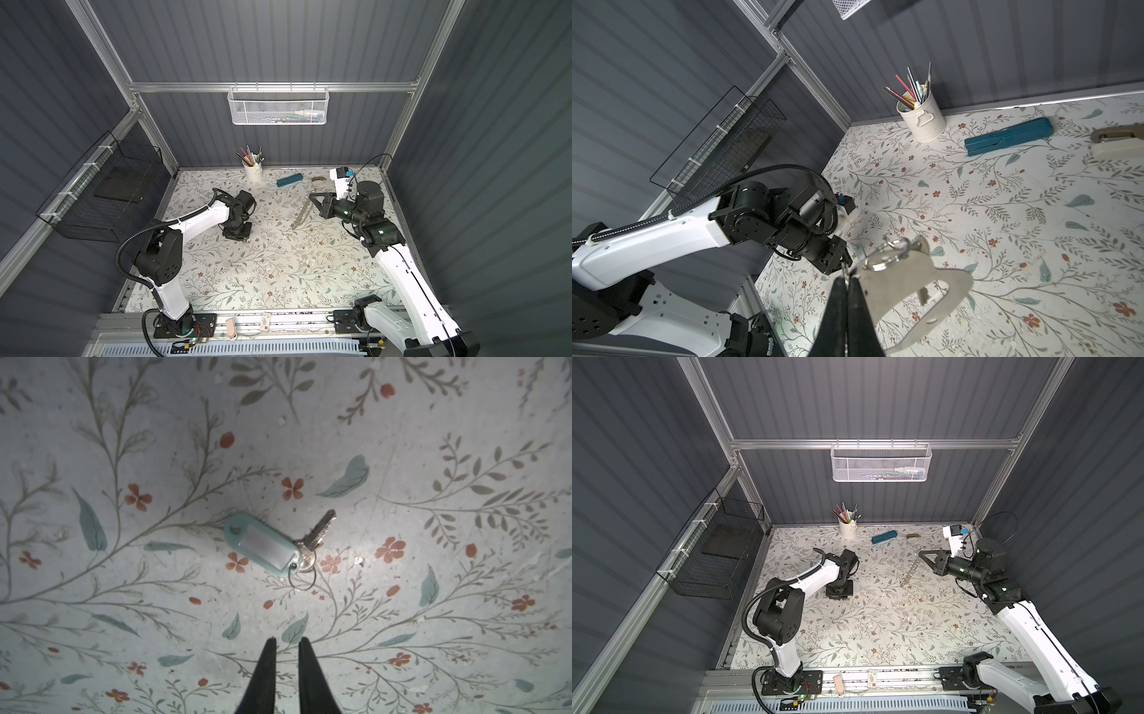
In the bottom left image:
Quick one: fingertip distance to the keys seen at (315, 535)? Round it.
2 inches, roughly.
